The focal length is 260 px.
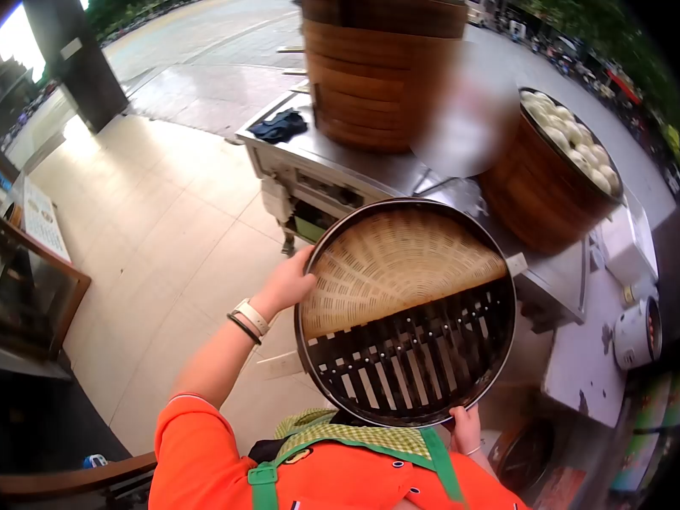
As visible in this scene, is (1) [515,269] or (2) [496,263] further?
(1) [515,269]

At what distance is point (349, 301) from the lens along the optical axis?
0.429m

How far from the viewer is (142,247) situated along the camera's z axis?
1.446 meters

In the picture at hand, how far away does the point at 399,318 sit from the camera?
45.8 centimetres

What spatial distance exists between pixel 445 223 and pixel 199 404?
0.510 m

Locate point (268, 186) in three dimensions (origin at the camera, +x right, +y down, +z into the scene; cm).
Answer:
(-24.9, -24.2, 87.6)

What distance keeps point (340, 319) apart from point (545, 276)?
57.9 cm

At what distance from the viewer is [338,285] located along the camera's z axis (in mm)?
447

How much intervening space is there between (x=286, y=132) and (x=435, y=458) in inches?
32.10

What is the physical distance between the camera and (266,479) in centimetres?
15.7

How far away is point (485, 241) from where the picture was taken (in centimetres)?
46.0

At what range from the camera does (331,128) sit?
70.2 centimetres

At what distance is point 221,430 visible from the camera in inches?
8.53

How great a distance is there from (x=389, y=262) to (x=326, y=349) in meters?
0.193

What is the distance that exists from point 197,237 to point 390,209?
54.70 inches

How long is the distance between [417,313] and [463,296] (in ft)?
0.329

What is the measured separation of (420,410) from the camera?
1.357 ft

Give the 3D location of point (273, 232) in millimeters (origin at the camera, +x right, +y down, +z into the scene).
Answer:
(-388, -136, 1500)

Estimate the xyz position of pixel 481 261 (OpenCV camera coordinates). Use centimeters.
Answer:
(26.7, 1.1, 43.8)
